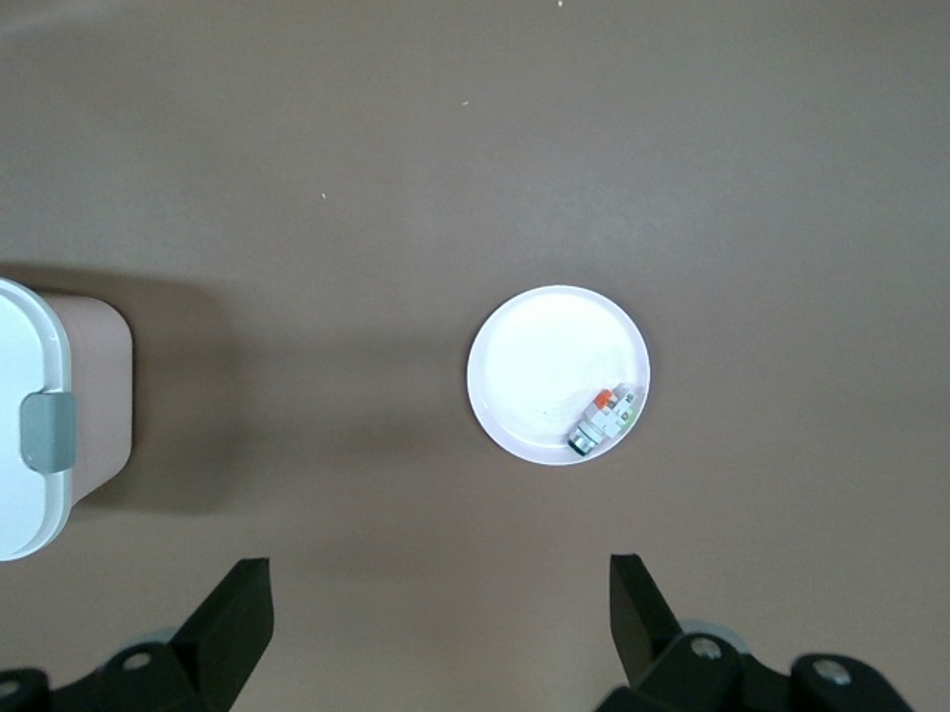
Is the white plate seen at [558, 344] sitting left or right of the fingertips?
I'm going with right.

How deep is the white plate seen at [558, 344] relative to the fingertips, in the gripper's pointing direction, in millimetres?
Roughly 432 mm ahead of the tips.

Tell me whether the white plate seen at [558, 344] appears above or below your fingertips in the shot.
The white plate seen at [558, 344] appears above the fingertips in the shot.

